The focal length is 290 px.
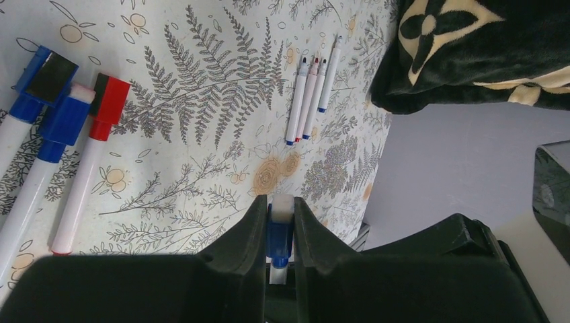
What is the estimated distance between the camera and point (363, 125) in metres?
0.468

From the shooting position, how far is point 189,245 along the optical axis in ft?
0.810

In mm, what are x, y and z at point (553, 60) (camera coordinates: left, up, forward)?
(-324, 126, 348)

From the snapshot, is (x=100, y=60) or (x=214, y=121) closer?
(x=100, y=60)

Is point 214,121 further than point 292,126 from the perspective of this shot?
No

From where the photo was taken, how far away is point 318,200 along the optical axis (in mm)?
427

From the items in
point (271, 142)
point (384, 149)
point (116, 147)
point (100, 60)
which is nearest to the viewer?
point (100, 60)

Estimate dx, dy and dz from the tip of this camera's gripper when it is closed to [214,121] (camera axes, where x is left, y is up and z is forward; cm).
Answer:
(5.4, 5.2, 7.3)

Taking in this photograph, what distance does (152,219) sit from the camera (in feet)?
0.683

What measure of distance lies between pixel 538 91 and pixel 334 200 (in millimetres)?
343

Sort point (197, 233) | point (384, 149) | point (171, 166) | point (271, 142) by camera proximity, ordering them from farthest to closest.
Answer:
point (384, 149) > point (271, 142) > point (197, 233) > point (171, 166)

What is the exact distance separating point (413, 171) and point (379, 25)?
1.139 feet

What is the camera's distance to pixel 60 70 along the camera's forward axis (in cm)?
12.8

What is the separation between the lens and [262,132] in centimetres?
27.3

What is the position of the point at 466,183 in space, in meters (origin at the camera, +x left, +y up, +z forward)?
(-0.362, -0.037, 0.575)

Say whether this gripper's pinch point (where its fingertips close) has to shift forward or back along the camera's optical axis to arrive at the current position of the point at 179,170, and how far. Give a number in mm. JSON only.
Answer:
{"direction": "forward", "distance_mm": 63}

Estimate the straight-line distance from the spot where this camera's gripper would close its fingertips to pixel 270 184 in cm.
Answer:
16.5

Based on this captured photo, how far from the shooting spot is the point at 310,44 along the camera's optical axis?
0.285 metres

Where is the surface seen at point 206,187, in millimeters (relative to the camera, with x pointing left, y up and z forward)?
(66, -19, 240)

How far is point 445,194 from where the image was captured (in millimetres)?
605

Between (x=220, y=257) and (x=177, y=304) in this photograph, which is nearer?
(x=177, y=304)

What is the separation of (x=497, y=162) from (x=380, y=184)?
233mm

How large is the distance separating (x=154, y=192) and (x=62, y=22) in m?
0.110

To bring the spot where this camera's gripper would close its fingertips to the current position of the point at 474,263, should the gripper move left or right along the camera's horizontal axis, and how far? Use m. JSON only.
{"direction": "right", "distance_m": 0.024}

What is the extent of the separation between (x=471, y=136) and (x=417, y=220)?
217 mm

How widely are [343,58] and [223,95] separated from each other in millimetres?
188

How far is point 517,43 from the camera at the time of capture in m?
0.345
